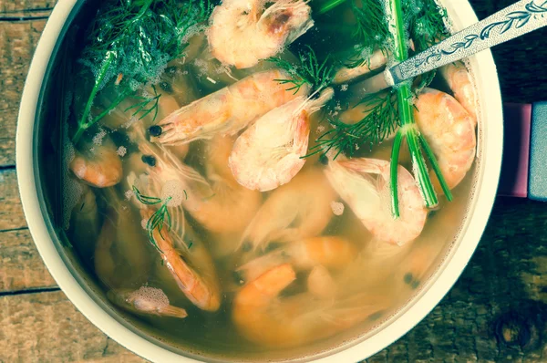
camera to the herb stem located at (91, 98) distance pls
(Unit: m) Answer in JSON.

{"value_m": 0.329}

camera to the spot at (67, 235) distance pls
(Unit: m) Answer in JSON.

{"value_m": 0.331}

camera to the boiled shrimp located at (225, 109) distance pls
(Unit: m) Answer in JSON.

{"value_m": 0.343}

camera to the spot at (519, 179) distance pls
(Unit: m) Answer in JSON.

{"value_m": 0.322}

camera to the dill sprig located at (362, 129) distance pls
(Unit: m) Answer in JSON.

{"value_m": 0.345}

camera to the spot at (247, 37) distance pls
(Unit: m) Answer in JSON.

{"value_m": 0.338}

